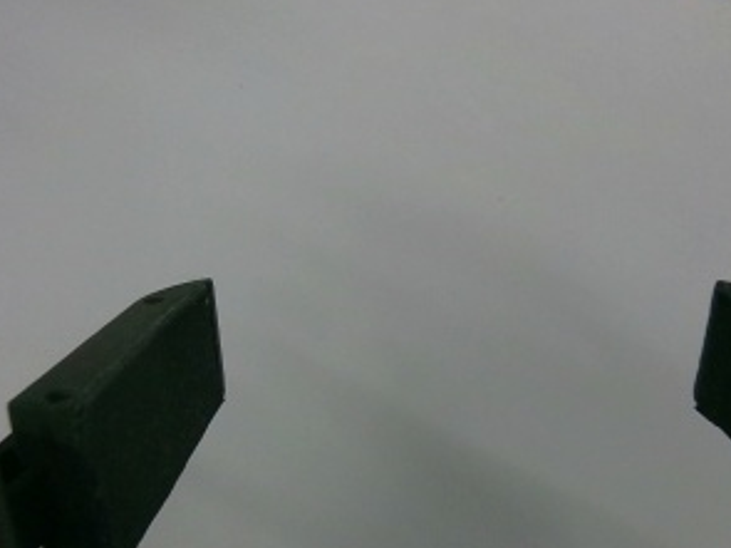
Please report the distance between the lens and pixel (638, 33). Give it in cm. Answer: 27.7
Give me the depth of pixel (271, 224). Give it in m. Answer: 0.176
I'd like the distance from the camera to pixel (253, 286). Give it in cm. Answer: 16.3
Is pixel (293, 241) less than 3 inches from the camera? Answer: nope
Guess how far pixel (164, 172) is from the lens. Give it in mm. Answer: 184
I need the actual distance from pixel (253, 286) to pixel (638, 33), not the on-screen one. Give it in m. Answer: 0.251
